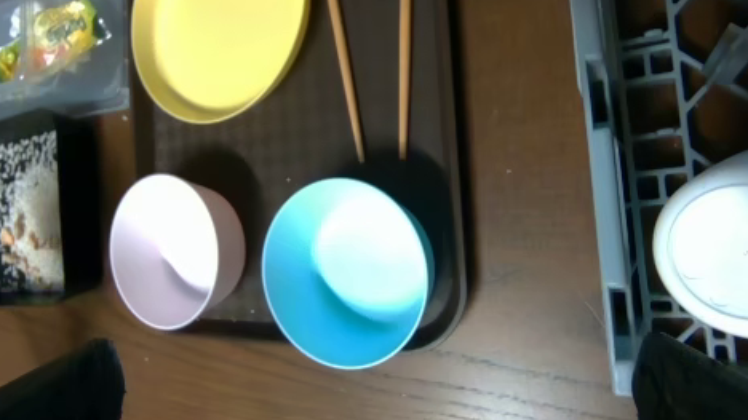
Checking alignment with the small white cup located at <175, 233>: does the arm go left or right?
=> left
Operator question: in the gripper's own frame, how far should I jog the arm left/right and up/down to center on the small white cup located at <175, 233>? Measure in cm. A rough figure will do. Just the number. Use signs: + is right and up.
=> -17, -15
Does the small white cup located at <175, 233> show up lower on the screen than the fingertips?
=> no
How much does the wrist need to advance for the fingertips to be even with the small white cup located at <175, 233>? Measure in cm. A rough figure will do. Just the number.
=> 31
